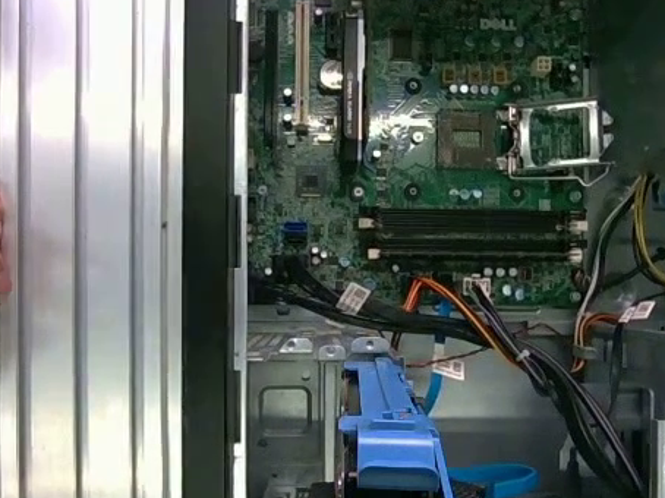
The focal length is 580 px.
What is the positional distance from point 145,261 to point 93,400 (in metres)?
0.107

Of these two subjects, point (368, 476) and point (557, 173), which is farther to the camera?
point (557, 173)

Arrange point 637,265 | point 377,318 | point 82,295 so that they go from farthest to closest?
1. point 82,295
2. point 637,265
3. point 377,318

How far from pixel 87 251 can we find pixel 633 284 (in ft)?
1.309

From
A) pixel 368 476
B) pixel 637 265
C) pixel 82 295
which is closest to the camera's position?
pixel 368 476

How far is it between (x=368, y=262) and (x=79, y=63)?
0.253 metres

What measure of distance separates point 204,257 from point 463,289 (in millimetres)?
199

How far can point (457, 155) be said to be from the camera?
414 millimetres

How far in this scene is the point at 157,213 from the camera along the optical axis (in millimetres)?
424

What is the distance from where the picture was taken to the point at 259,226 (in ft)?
1.329

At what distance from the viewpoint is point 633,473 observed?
30.0cm

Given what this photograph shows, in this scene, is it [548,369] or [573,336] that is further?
[573,336]

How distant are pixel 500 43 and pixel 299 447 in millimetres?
322

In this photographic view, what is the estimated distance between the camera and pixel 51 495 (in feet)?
1.341

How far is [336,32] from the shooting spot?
0.410m

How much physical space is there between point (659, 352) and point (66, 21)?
0.451 m

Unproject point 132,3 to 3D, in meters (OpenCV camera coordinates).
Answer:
(-0.144, -0.177, 0.434)

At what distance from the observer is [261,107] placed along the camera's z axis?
0.412 m

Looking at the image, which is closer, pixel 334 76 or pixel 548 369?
pixel 548 369

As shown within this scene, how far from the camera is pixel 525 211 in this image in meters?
0.407

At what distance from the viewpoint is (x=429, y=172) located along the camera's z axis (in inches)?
16.32

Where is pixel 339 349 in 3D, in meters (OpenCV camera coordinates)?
(0.003, 0.046, 0.263)

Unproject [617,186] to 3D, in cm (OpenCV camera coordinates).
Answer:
(21.1, -4.6, 42.7)
